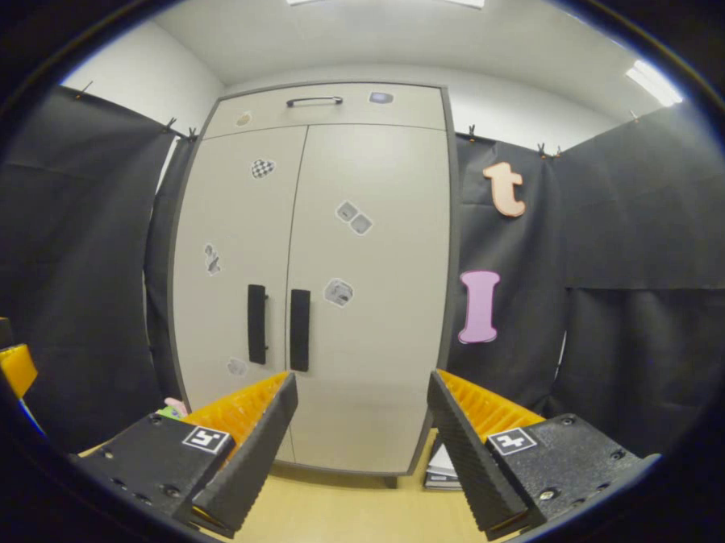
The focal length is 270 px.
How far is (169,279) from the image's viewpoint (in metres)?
0.401

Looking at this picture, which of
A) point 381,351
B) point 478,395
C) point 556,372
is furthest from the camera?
point 556,372

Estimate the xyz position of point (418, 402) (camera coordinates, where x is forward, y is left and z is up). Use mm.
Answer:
(387, -98, -256)

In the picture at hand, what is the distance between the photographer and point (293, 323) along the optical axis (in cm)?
38.4

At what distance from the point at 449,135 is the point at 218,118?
0.502 meters

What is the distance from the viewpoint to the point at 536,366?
34.67 inches

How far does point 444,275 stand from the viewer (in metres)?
0.383

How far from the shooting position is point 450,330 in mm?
382

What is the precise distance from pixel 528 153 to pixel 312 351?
4.307 feet

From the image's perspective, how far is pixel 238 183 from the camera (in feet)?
1.338

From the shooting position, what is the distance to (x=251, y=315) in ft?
1.221

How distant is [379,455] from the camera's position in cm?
39.3

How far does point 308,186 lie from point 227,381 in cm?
43.7

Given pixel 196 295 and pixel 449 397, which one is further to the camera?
pixel 196 295

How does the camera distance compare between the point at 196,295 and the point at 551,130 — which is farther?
the point at 551,130

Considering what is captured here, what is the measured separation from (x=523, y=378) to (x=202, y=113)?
222.8 cm

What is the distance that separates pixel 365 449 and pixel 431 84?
0.870 m

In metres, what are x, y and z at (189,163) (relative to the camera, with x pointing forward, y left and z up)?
(0.411, 0.364, 0.260)

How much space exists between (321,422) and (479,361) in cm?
75.6

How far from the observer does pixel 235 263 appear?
1.322ft

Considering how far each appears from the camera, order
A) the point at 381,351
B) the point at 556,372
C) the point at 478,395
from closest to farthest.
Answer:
the point at 478,395 → the point at 381,351 → the point at 556,372

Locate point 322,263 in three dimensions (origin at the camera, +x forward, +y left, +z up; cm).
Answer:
(39.7, 6.2, 1.4)
